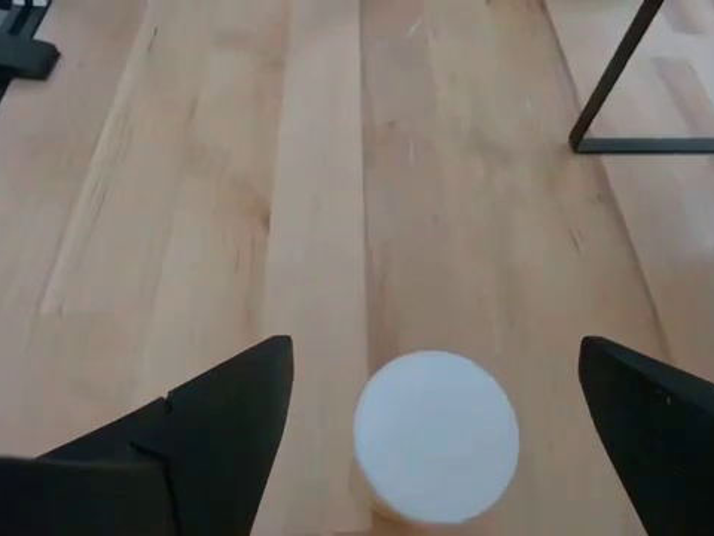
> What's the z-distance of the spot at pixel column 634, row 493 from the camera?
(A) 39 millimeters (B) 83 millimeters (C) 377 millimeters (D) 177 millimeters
B
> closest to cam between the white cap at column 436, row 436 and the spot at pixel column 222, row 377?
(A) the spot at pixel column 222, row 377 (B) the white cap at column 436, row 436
A
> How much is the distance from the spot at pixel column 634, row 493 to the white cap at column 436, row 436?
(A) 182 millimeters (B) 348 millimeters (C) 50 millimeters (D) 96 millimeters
C
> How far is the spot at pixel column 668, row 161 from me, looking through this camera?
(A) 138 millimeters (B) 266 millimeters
B
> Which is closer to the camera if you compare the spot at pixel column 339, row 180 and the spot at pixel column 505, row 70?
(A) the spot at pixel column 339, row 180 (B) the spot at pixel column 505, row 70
A
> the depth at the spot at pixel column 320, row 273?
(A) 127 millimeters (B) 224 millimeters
B
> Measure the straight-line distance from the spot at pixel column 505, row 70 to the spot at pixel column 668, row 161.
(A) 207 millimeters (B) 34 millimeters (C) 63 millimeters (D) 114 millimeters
D
